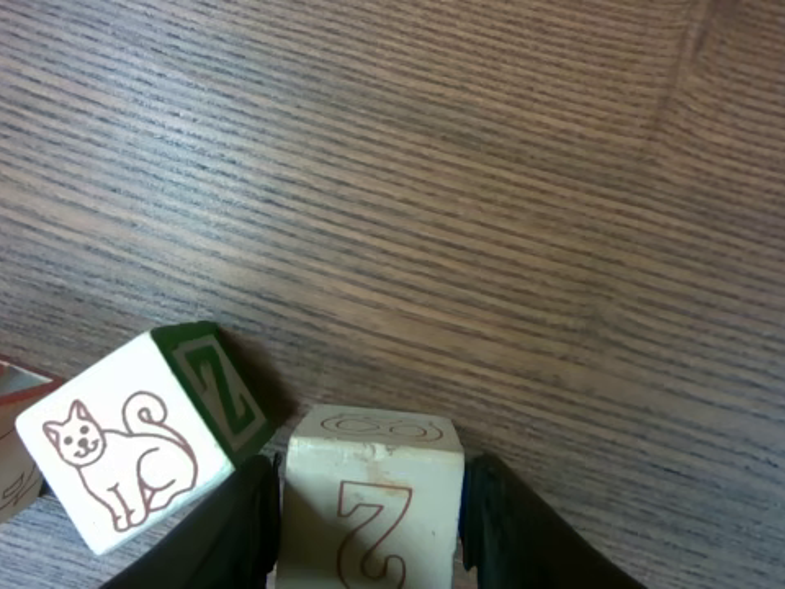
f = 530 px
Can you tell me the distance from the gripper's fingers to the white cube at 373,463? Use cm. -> About 1.5 cm.
